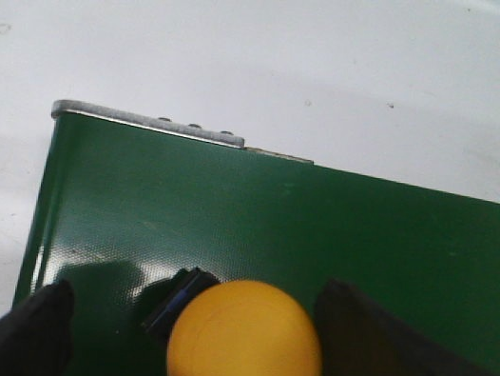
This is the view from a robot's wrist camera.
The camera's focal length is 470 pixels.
[request] Is the yellow button located at (243, 352) right of the gripper or left of it?
A) right B) left
[reply] A) right
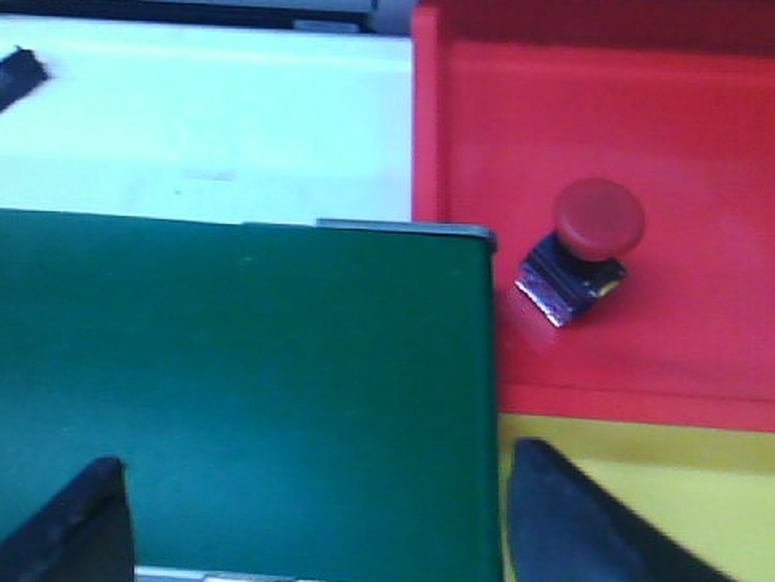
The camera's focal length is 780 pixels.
[request] Is the red button right of the gripper or left of it?
A) right B) left
[reply] A) right
